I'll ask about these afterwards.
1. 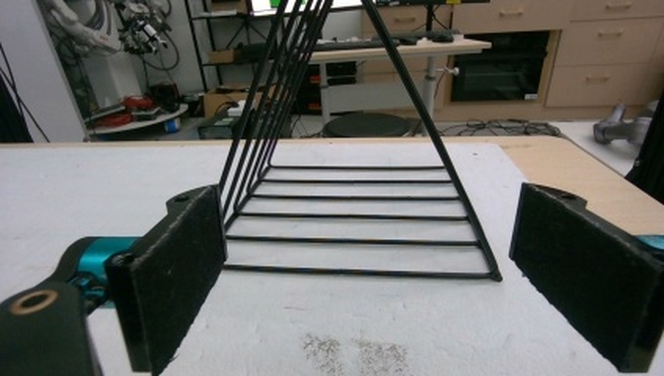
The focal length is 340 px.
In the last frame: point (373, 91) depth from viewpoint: 1.91 m.
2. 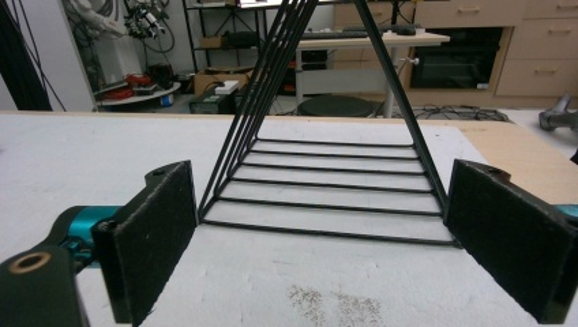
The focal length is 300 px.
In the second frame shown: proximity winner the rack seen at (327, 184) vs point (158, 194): Point (158, 194).
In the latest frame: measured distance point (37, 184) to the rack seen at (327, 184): 0.29 m.
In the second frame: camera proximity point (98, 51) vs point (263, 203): Point (263, 203).
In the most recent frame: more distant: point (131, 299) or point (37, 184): Point (37, 184).
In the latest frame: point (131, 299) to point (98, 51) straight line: 3.16 m.
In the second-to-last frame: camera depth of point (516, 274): 0.20 m.
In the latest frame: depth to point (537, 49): 2.15 m.
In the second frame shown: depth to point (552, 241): 0.06 m.
